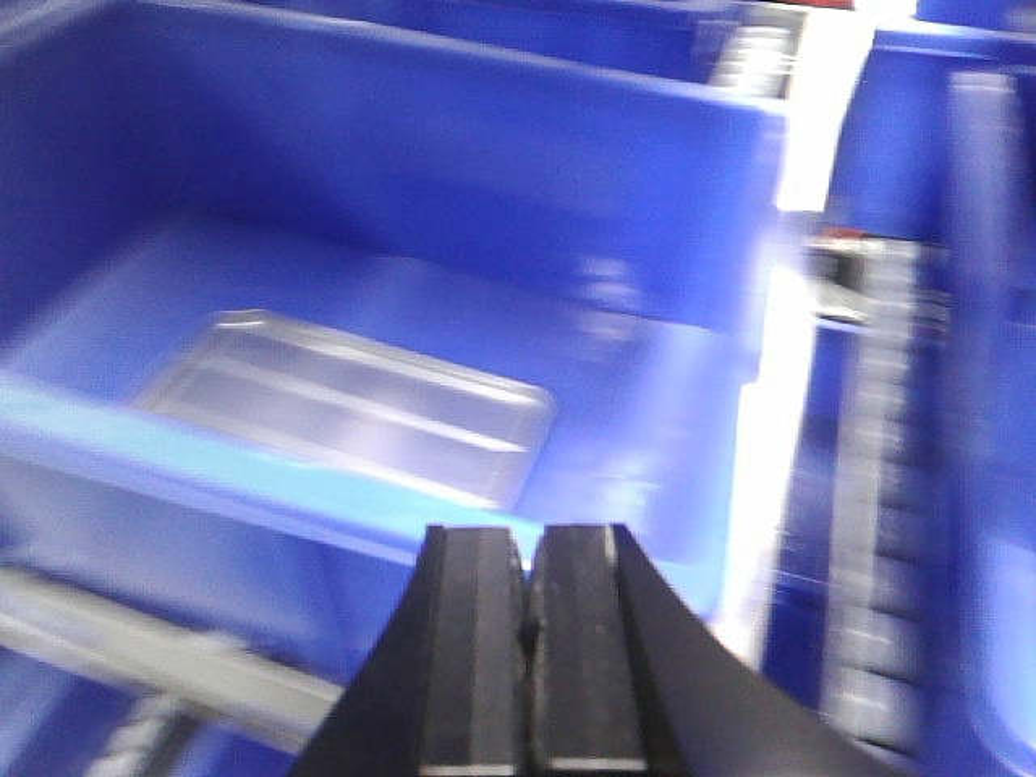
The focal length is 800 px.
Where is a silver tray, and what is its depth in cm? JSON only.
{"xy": [348, 403], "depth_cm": 50.0}
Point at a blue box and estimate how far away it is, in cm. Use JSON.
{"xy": [486, 144], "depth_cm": 52.4}
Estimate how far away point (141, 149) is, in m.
0.590
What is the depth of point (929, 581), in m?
0.420
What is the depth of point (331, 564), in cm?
28.2
